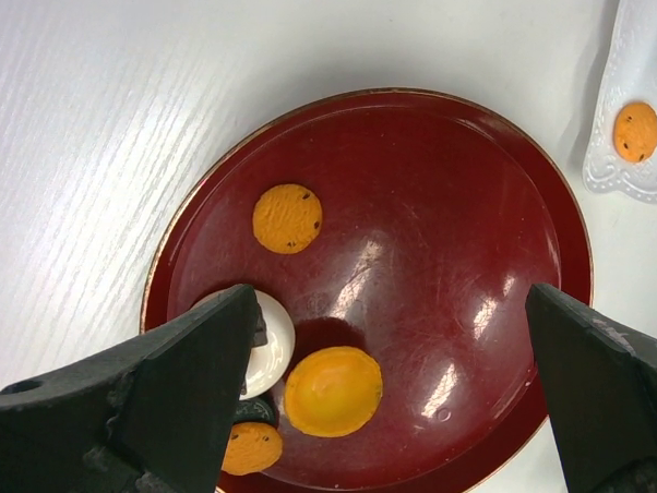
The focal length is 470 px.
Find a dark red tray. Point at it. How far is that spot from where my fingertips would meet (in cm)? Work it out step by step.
Where the fingertips would meet: pixel (390, 292), depth ≈ 14.9 cm
Dark red tray: pixel (452, 223), depth ≈ 32.6 cm
Ahead = object depth - fingertip depth = 32.6 - 14.9 = 17.7 cm
Right of the fingertips ≈ 4.0 cm
Down from the fingertips ≈ -2.5 cm
Total distance = √(ahead² + right² + down²) = √(17.7² + 4.0² + (-2.5)²) = 18.3 cm
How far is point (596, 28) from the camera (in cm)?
32.8
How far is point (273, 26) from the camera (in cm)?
26.6
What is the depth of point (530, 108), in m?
0.327
